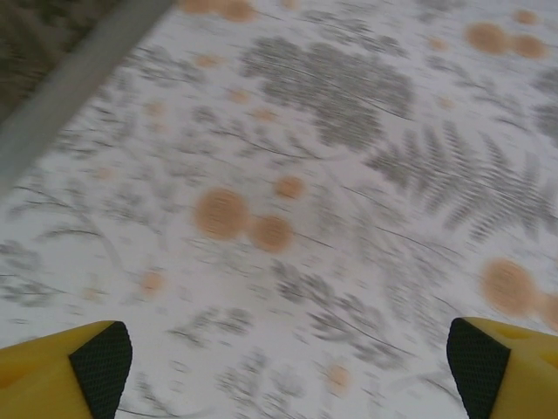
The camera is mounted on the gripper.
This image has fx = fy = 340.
Query: Pick the farther one: the point at column 541, row 368 or the point at column 405, row 227.
Result: the point at column 405, row 227
Query: i need the depth for the point at column 0, row 244
Result: approximately 0.236 m
Query: Along the viewing direction, how far away is the point at column 376, row 83?
Result: approximately 0.302 m
Query: I'm checking: the point at column 321, row 68 further than 0.1 m from the camera? (Y/N)
Result: Y
Query: Which one is closer to the lens, the point at column 520, row 270 or the point at column 292, row 395, in this image?
Result: the point at column 292, row 395
